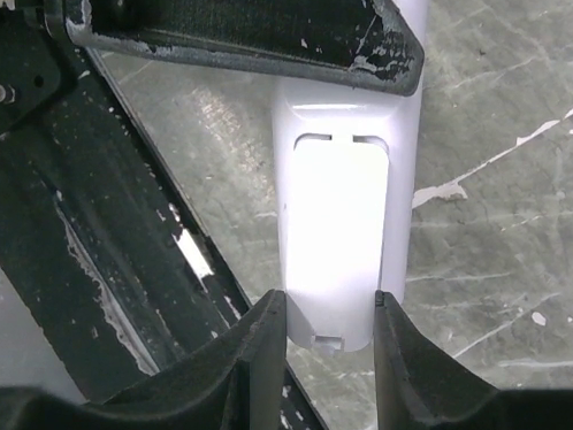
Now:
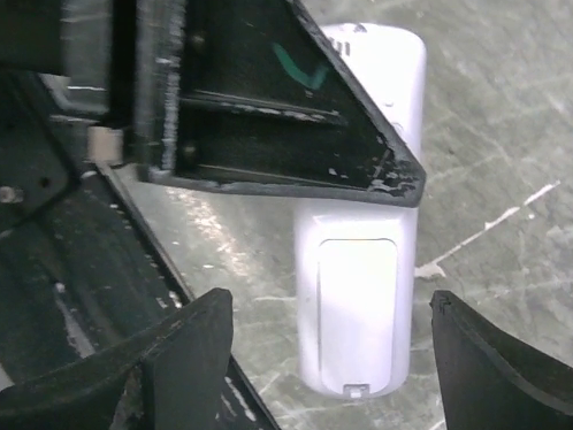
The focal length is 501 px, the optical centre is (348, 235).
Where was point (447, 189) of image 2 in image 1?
[474, 96]
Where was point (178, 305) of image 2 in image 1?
[178, 218]
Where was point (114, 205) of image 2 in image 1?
[111, 108]
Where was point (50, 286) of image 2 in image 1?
[49, 194]
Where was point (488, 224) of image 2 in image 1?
[520, 139]
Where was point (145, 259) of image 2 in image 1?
[144, 168]
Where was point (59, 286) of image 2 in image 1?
[58, 194]
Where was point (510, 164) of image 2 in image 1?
[551, 69]
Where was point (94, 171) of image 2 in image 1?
[89, 71]
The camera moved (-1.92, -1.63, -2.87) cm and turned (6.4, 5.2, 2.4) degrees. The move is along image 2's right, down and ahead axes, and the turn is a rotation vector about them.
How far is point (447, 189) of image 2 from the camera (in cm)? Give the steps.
Match in image 1: (474, 96)
Lens distortion: small
With the camera's turn undone = (474, 96) rotated by (-6.4, -5.2, -2.4) degrees = (420, 153)
Parallax in y = 153 - 189 = -36 px
Pixels from centre = 153 - 235 = -82 px
Depth = (focal length * move down - pixels from centre * move ahead) / parallax = (501 * (-1.63) - (-82) * (-2.87)) / (-36) = (-816.63 - 235.34) / (-36) = -1051.97 / (-36) = 29.2 cm
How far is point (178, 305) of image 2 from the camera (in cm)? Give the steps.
Match in image 1: (178, 218)
Lens distortion: small
With the camera's turn undone = (178, 218) rotated by (-6.4, -5.2, -2.4) degrees = (125, 283)
Parallax in x = 125 - 178 = -53 px
Pixels from centre = 125 - 348 = -223 px
Depth = (focal length * move right - pixels from centre * move ahead) / parallax = (501 * (-1.92) - (-223) * (-2.87)) / (-53) = (-961.92 - 640.01) / (-53) = -1601.93 / (-53) = 30.2 cm
